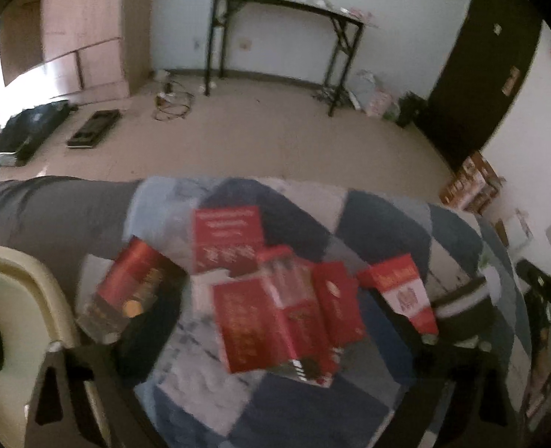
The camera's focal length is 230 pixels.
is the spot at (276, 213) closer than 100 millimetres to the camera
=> nope
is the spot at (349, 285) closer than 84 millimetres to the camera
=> nope
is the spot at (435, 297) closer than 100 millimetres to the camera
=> nope
